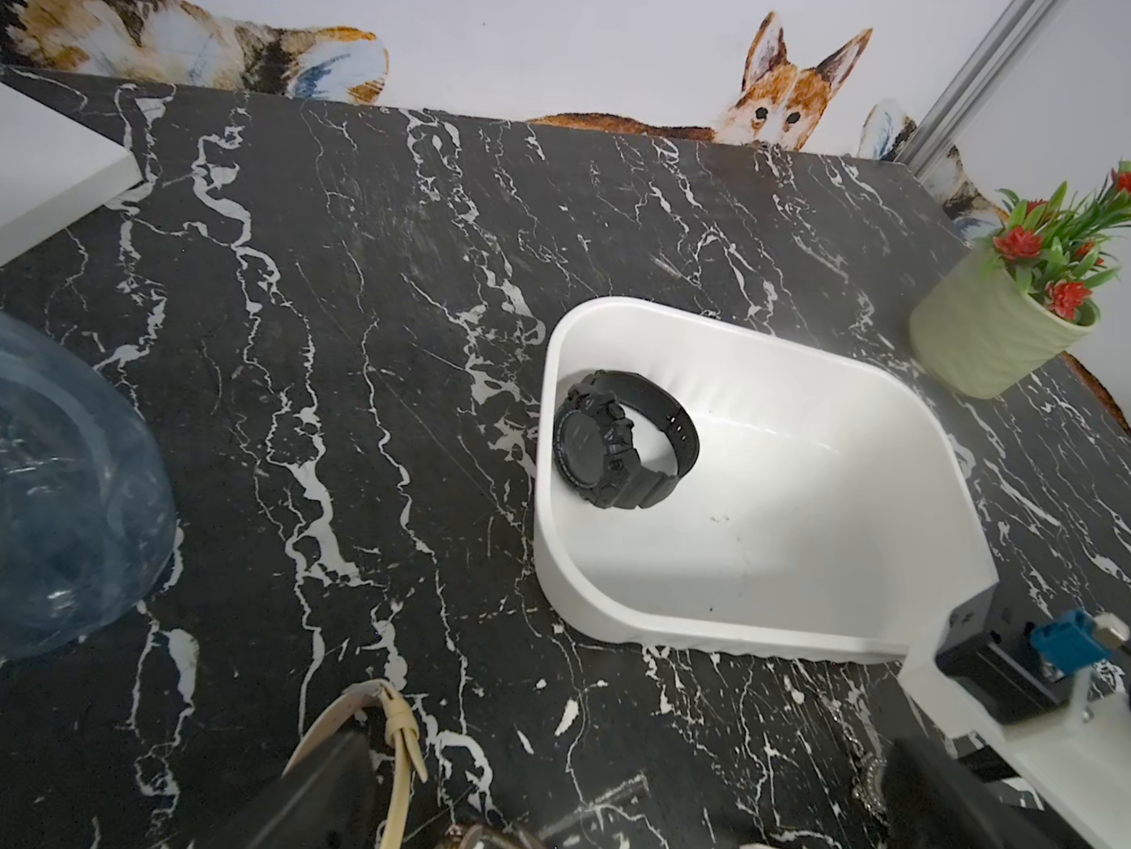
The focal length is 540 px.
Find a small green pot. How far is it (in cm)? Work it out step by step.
Pixel: (980, 327)
Edge pixels: (948, 274), (1040, 365)
Size in the image = √((1040 - 948)² + (365 - 274)²) = 129 px
Real size ≈ 9.5 cm
Depth = focal length · real size / size in the image = 540 · 9.5 / 129 = 39.8 cm
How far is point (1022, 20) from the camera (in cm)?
57.8
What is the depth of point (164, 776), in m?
0.185
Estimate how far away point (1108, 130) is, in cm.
55.2
